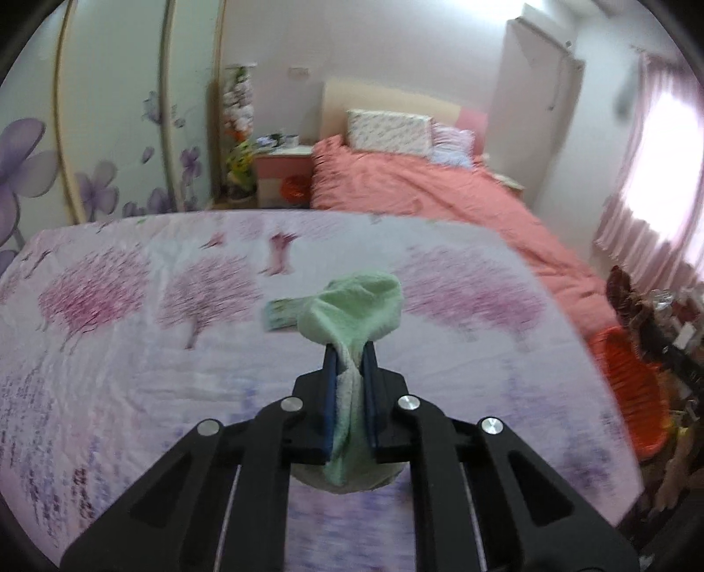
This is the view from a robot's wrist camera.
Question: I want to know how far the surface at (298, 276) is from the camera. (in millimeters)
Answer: 321 millimeters

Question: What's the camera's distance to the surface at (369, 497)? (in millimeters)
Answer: 151 millimeters

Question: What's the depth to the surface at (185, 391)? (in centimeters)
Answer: 19 centimeters

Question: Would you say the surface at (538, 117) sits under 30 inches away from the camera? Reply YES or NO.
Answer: NO

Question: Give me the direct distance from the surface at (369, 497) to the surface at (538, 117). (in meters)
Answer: 3.25 meters

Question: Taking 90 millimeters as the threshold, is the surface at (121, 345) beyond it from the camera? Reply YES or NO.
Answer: YES

